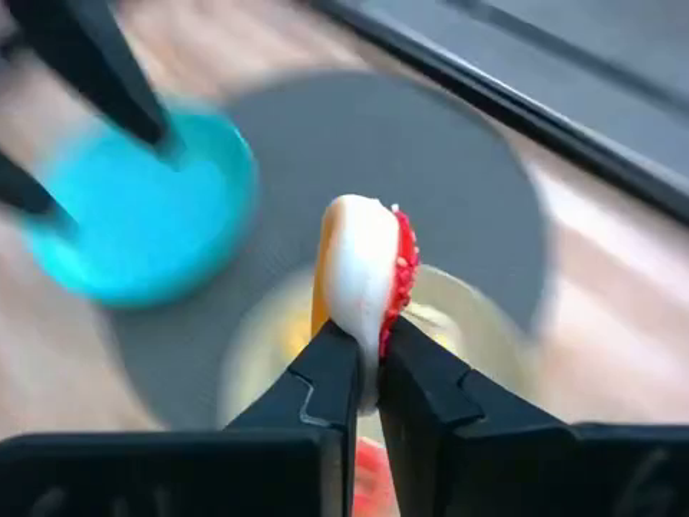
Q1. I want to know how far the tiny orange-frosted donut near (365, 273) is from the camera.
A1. About 9.5 cm

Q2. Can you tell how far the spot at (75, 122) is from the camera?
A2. About 46.8 cm

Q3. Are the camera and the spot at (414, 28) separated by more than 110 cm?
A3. Nope

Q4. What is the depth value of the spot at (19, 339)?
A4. About 36.9 cm

